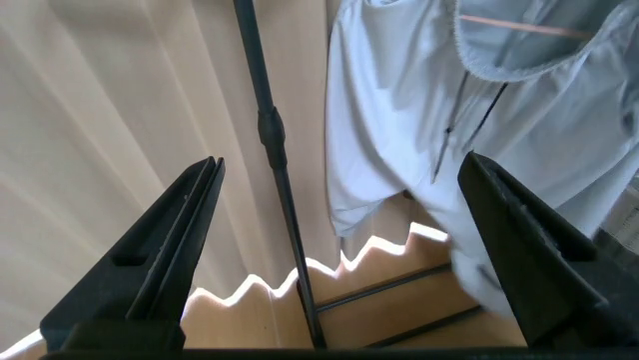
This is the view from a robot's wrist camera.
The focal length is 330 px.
* **the spot at pixel column 313, row 96 ↔ the spot at pixel column 165, row 109 distance (meters):** 0.298
* **the spot at pixel column 169, row 85 minus the spot at pixel column 162, row 215 depth (meters):** 0.454
* **the spot at pixel column 83, row 206 ↔ the spot at pixel column 169, row 85 distance (meters):** 0.365
* **the spot at pixel column 631, row 66 vs the spot at pixel column 313, row 96 nearer:** spot at pixel column 631, row 66
* **the spot at pixel column 319, row 303 depth (from camera) (meters):** 1.108
* **the spot at pixel column 83, row 206 depth (meters):** 0.733
